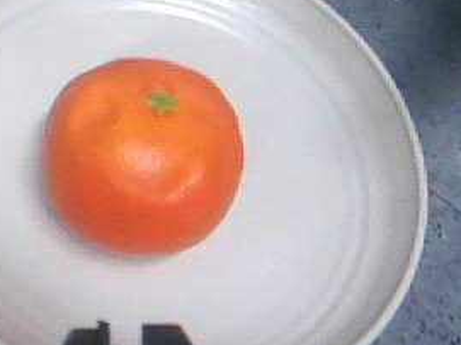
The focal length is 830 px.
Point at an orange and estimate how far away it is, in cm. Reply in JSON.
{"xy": [145, 155], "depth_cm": 26.3}
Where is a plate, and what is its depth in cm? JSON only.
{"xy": [296, 282], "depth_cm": 31.7}
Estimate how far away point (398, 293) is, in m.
0.29
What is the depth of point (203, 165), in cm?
26.9
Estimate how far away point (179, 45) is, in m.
0.36
